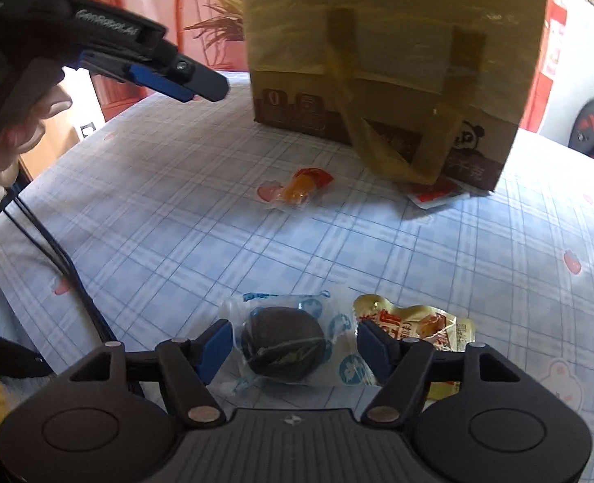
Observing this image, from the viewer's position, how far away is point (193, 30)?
1.827 feet

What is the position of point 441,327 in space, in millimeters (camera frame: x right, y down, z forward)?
(88, 52, 166)

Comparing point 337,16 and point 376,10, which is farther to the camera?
point 337,16

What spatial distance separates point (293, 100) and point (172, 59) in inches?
7.59

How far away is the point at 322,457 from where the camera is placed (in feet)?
0.143

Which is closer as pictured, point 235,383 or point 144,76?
point 235,383

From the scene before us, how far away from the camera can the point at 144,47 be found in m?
0.114

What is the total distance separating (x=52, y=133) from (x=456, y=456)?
1357mm

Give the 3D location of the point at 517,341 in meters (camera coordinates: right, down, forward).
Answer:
(0.149, 0.066, 0.158)

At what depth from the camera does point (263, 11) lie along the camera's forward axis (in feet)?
0.802

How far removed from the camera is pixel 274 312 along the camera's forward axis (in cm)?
13.8

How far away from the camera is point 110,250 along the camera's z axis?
9.23 inches

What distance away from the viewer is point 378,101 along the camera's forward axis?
0.849 feet

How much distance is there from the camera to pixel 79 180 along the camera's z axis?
322mm

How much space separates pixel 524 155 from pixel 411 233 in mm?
262

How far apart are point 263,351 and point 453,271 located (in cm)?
15.3

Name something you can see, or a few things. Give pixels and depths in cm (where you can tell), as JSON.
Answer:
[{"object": "orange snack packet", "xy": [299, 186], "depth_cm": 25.6}, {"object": "cardboard box", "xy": [397, 61], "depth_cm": 22.2}, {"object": "clear blue-printed wrapper", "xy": [283, 349]}, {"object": "red-and-white packet", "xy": [434, 194], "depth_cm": 24.7}, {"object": "golden packet", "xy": [417, 327], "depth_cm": 16.8}]

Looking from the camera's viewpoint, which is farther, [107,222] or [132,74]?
[107,222]
